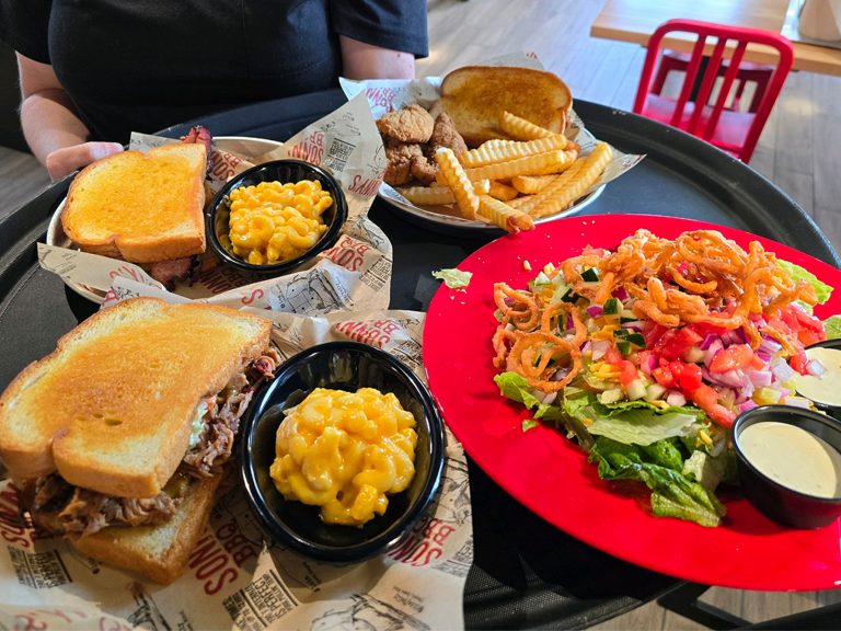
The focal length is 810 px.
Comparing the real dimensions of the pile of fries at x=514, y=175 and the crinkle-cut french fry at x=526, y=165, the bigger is the pile of fries.
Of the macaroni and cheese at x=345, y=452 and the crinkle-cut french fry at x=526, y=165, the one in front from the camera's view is the macaroni and cheese.
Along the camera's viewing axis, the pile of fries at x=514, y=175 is 55.2cm out.
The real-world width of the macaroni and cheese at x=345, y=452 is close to 6.9cm.
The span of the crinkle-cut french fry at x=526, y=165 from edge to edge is 1.2cm.
